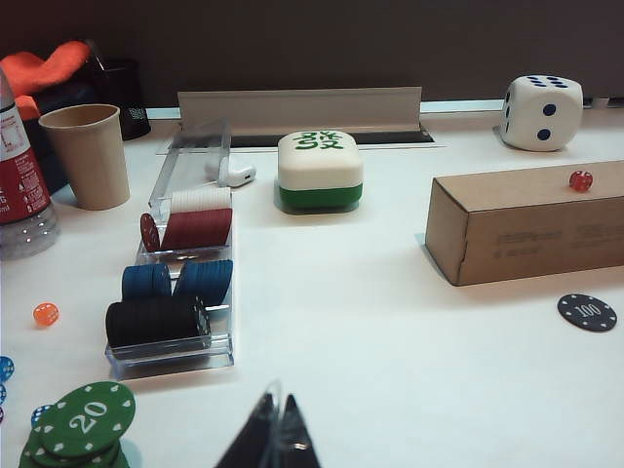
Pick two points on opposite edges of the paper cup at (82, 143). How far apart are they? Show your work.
Actual size ≈ 10.8 cm
Edge pixels: (78, 106), (91, 209)
Apparent size = √((91 - 78)² + (209 - 106)²) = 104 px
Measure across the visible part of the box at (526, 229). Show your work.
Actual size ≈ 9.1 cm
Edge pixels: (521, 170), (531, 277)
Apparent size = √((531 - 521)² + (277 - 170)²) = 107 px
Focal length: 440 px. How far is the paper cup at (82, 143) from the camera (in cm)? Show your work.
Distance from the camera = focal length · actual size / apparent size = 440 · 10.8 / 104 = 45.7 cm
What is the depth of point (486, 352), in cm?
29.5
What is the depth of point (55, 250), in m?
0.408
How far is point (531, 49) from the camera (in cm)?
69.0
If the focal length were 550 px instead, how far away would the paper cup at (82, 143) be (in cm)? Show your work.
Distance from the camera = focal length · actual size / apparent size = 550 · 10.8 / 104 = 57.1 cm
